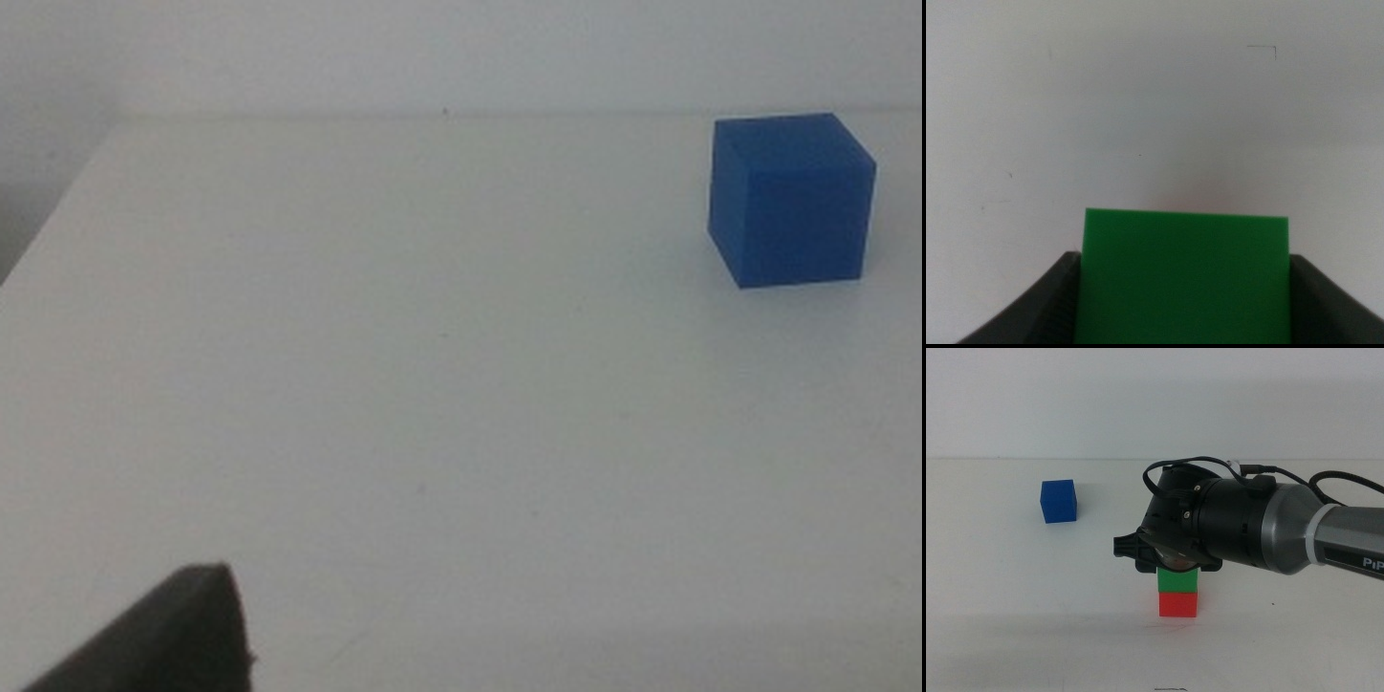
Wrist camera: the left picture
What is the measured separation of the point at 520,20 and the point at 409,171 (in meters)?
0.097

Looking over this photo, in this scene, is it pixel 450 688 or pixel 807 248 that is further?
pixel 807 248

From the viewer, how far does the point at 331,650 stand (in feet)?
1.074

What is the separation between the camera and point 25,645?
0.337m

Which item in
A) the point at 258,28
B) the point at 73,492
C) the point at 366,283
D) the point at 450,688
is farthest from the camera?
the point at 258,28

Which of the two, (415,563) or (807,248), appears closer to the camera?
(415,563)

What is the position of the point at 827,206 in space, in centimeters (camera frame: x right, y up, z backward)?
(13.9, 5.3, -45.3)

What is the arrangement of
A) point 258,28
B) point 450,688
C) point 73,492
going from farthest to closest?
point 258,28 → point 73,492 → point 450,688

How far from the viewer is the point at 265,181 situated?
582 millimetres

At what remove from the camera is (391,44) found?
2.015 ft

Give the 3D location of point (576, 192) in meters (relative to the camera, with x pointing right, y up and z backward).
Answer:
(0.053, 0.070, -0.554)

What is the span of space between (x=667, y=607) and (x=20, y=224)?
1.558 ft

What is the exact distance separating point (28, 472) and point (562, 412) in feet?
0.558

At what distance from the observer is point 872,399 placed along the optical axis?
1.336 feet

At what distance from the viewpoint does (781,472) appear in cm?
37.7

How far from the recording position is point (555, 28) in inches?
23.75

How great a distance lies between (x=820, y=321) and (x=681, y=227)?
0.092m

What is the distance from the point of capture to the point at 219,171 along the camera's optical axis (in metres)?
0.593

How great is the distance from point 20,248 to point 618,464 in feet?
1.403

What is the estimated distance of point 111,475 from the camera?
39.7 centimetres

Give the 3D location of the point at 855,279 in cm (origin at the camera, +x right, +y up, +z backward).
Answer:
(15.8, 2.7, -47.5)

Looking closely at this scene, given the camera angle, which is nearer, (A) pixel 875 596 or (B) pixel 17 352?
(A) pixel 875 596

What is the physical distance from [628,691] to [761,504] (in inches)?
3.30
